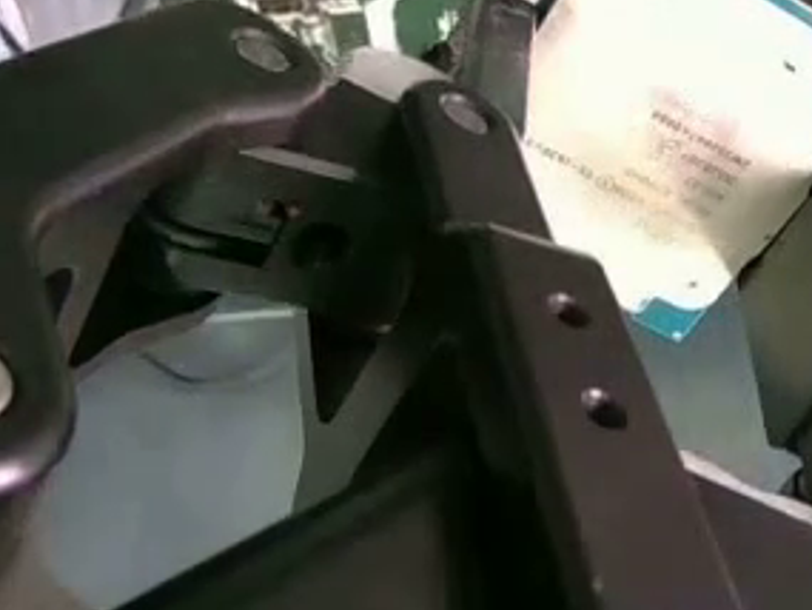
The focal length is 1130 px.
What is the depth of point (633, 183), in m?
0.156
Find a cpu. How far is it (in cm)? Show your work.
Position in the image: (688, 123)
Endpoints: (530, 44), (797, 208)
Apparent size = √((797 − 530)² + (208 − 44)²) = 313 px
Actual size ≈ 4.4 cm
Depth = focal length × actual size ÷ apparent size = 1130 × 4.4 ÷ 313 = 15.9 cm
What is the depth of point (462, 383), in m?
0.088
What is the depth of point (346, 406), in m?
0.106
